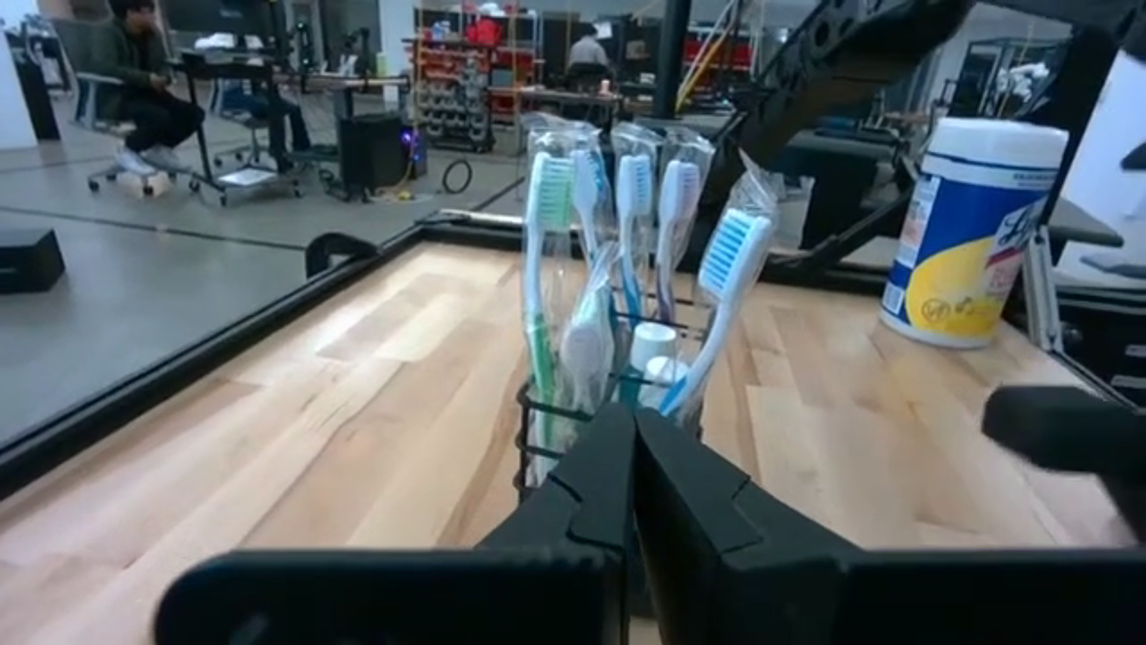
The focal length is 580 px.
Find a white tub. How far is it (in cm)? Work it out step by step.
Location: (976, 226)
Edges: (932, 345), (1004, 120)
Size in the image = √((1004 − 932)² + (345 − 120)²) = 236 px
True size ≈ 21.4 cm
Distance = focal length × true size / size in the image = 580 × 21.4 / 236 = 52.6 cm
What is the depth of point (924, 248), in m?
0.564
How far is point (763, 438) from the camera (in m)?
0.419
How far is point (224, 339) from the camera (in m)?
0.447
